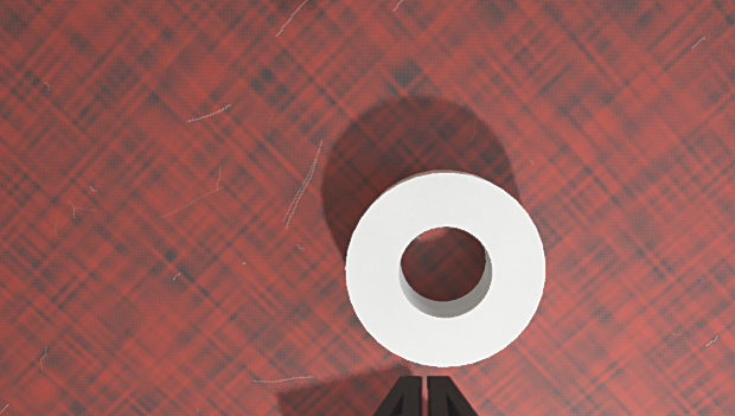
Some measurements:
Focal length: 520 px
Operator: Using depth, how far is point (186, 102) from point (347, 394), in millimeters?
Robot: About 124 millimeters.
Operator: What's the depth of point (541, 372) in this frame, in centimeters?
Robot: About 19.5 centimeters.
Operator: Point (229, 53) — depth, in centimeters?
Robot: About 19.2 centimeters.
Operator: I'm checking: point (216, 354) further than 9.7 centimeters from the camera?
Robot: Yes.
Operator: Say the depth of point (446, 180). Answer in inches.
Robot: About 6.7 inches.
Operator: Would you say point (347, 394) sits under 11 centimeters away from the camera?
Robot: No.
